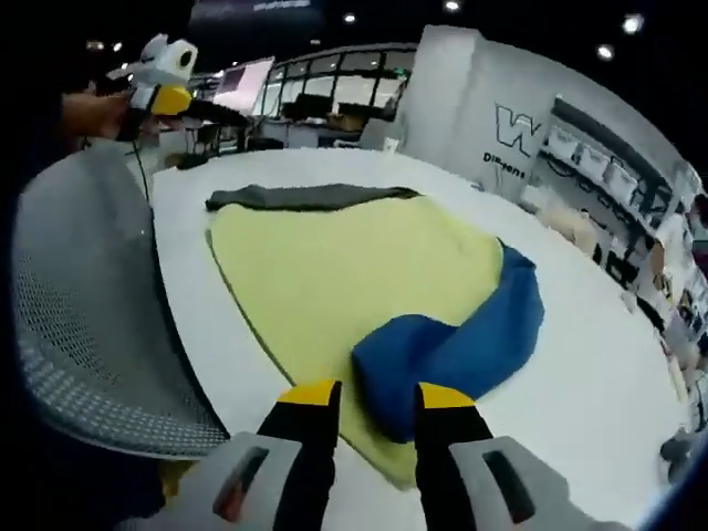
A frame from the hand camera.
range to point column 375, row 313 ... 196 mm
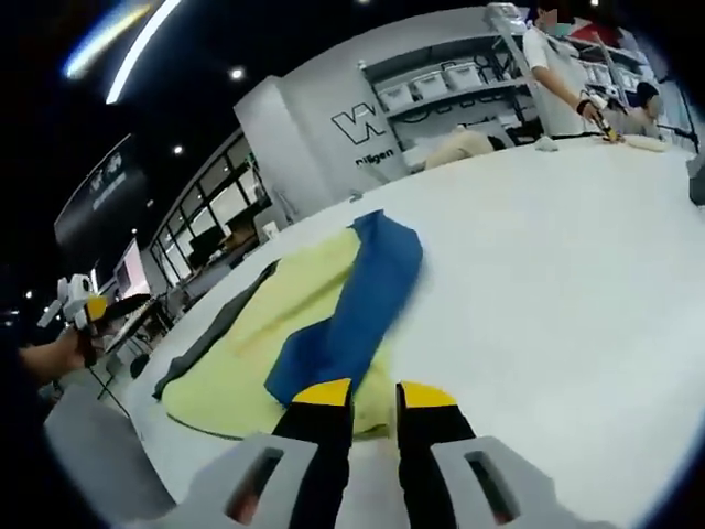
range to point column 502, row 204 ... 307 mm
